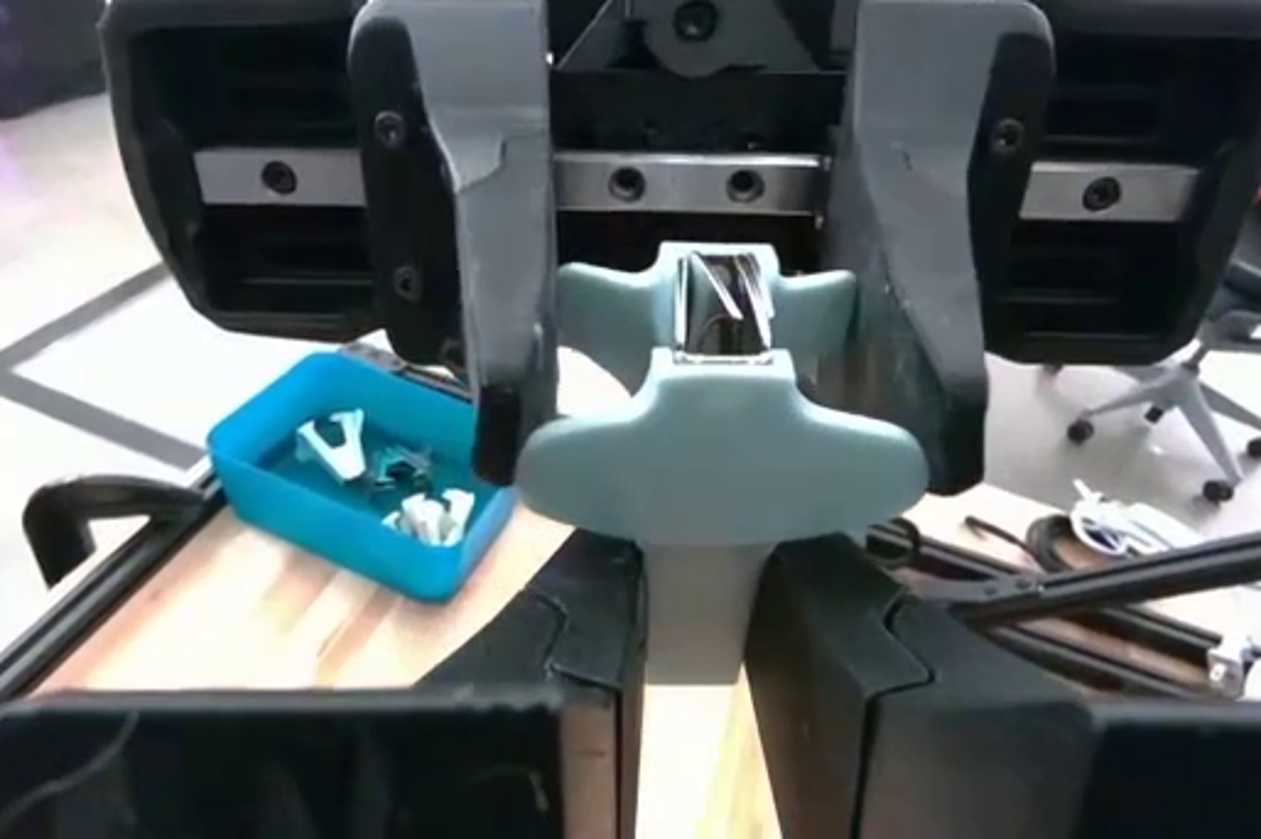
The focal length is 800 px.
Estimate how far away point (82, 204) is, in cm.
236.8
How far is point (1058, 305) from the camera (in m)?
0.151
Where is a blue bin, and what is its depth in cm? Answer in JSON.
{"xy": [325, 516], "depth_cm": 49.2}
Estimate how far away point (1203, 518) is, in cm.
202.0
